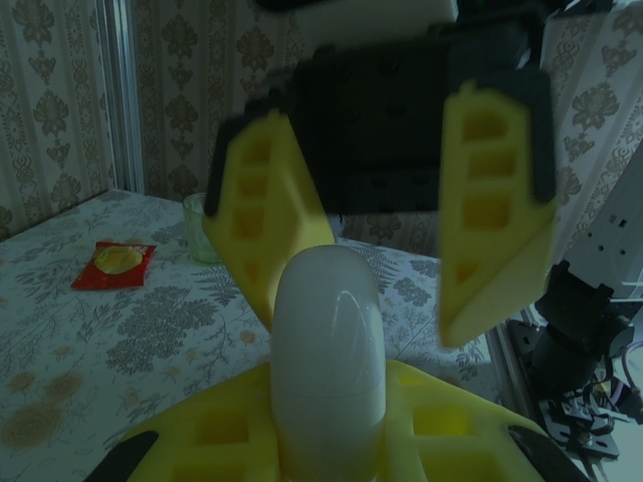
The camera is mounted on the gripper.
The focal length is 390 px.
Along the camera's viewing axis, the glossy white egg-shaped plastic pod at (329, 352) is 6.1 cm out.
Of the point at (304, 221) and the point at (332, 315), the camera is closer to the point at (332, 315).
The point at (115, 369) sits 39.9 cm from the camera.
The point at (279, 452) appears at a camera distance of 6.4 cm.
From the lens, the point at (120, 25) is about 68.0 cm away.
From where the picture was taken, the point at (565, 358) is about 42.9 cm away.
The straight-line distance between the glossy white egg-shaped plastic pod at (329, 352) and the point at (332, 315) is 0.6 cm.
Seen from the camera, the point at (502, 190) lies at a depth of 8.8 cm.
